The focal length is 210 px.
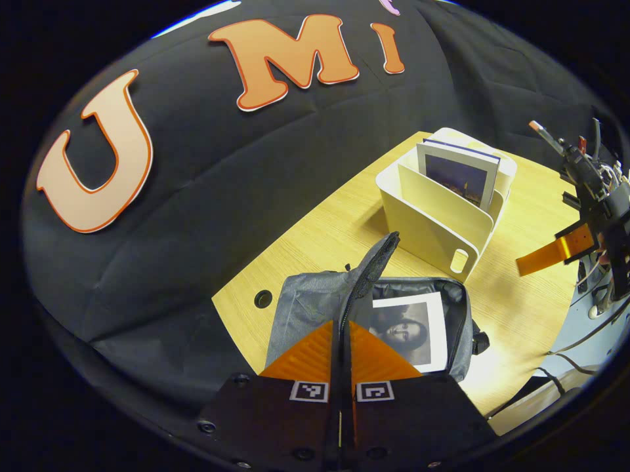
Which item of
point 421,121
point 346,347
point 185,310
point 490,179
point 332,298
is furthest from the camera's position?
point 421,121

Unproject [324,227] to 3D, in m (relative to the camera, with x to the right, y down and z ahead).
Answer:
(0.027, -0.029, 0.592)

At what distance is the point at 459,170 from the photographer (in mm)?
317

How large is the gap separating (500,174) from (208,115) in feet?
2.170

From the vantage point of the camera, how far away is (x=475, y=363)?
0.763 feet

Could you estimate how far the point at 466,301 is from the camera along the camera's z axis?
29.4cm

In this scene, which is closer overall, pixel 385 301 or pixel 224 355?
pixel 385 301

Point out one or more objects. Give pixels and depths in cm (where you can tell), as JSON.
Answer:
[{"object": "portrait cover", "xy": [409, 328], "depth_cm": 31.8}, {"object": "grey schoolbag", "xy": [304, 305], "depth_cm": 41.5}, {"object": "wooden table", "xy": [323, 223], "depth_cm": 60.2}, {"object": "cream bookshelf", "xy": [435, 216]}]

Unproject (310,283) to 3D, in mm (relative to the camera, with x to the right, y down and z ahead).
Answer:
(-10, 117, 444)

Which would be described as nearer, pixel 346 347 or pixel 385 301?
pixel 346 347

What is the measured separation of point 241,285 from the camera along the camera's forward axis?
0.549 m

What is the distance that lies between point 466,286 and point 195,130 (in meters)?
0.636

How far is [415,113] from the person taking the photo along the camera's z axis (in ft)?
2.285

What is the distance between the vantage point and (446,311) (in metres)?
0.312

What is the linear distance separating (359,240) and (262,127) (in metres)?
0.385

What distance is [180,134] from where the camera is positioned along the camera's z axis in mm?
274

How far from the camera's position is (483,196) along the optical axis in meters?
0.304

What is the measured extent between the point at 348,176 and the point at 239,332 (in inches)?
25.08
